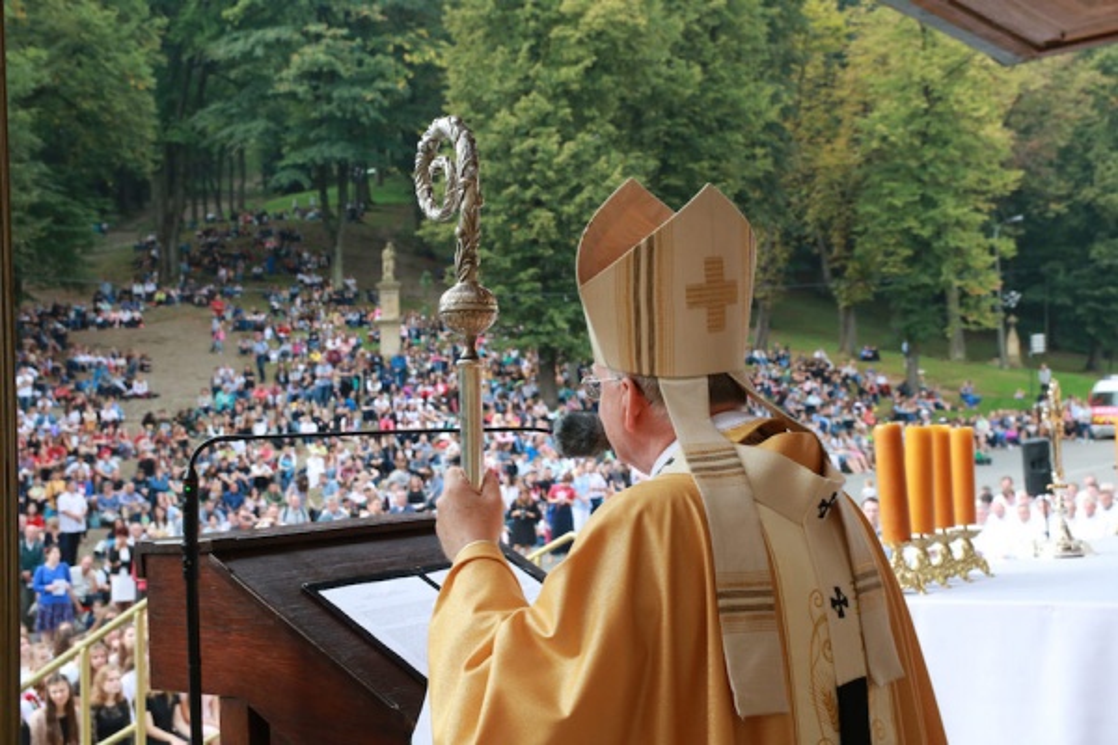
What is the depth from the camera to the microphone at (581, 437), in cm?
145.9
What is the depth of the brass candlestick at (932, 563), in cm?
260.2
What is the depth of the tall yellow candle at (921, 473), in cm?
256.1
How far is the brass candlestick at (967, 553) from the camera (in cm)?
268.6
